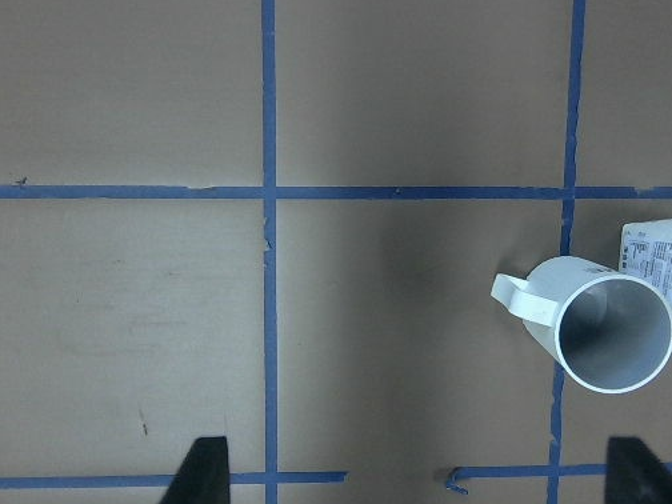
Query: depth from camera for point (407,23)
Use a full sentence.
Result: The depth of point (407,23) is 18.4 inches.
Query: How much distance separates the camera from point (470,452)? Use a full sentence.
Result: Point (470,452) appears at a camera distance of 20.7 inches.
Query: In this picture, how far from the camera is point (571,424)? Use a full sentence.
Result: In this image, the depth of point (571,424) is roughly 20.6 inches.
